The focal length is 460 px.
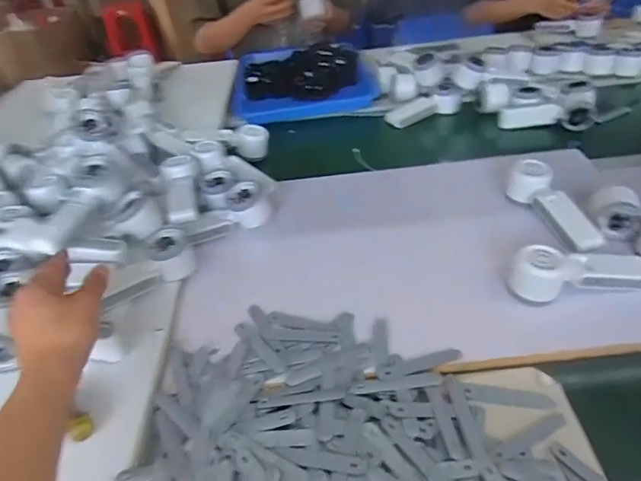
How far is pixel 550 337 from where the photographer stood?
65.3 cm

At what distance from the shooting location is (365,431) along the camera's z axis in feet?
1.454

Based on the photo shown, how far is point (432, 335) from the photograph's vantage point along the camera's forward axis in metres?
0.734

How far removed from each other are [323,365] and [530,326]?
1.118ft

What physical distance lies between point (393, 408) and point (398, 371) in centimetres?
4.6

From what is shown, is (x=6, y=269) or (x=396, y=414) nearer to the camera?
(x=396, y=414)

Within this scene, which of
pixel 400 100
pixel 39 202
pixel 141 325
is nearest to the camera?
pixel 141 325

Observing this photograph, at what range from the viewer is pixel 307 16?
1139 mm

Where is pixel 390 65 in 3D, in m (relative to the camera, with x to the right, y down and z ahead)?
(0.162, -0.409, 1.082)

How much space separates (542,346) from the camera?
658mm

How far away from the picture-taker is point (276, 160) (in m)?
0.990

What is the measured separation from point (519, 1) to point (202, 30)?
0.859 metres

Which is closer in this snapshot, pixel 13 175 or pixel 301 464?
pixel 301 464

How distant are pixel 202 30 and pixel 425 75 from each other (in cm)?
61.4

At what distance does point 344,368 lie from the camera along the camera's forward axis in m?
0.500

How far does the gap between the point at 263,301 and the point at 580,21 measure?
1.148 m

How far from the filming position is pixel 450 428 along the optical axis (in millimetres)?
451

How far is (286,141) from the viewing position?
0.990 metres

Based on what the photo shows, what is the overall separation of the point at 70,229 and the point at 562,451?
24.07 inches

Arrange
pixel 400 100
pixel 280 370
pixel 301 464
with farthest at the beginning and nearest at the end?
pixel 400 100 → pixel 280 370 → pixel 301 464

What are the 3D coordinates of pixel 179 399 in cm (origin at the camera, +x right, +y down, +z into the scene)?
(-15.0, 17.0, 49.3)

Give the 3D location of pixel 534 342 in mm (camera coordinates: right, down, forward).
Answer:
(306, 146, 664)

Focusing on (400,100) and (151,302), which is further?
(400,100)
